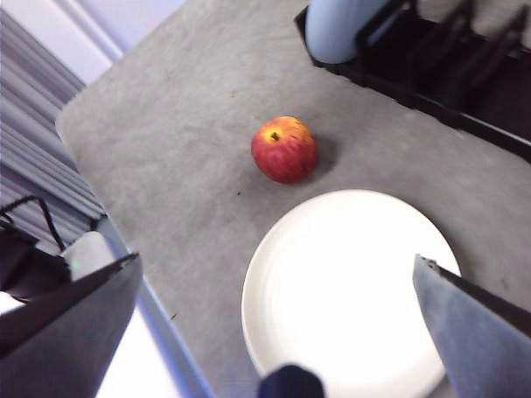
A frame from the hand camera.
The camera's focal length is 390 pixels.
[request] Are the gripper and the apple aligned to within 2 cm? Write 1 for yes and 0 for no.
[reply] 0
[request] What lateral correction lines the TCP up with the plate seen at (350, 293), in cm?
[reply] Right 6.1 cm.
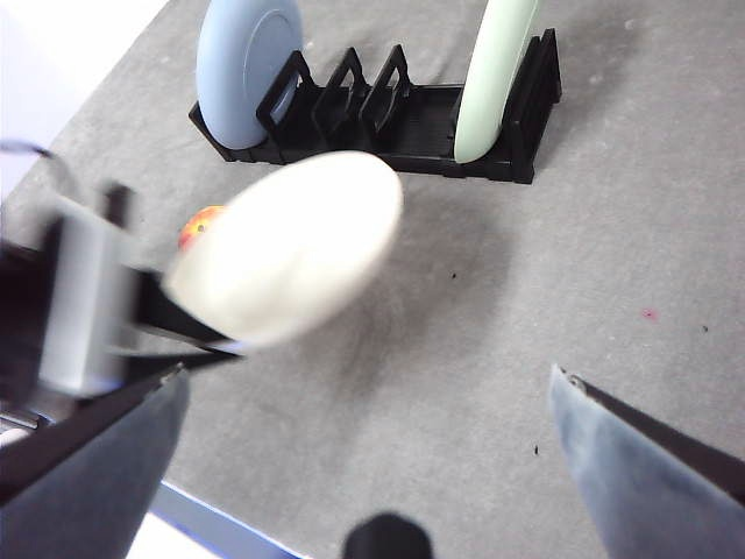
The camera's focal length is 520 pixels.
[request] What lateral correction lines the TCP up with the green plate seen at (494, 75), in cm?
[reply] Right 8.1 cm.
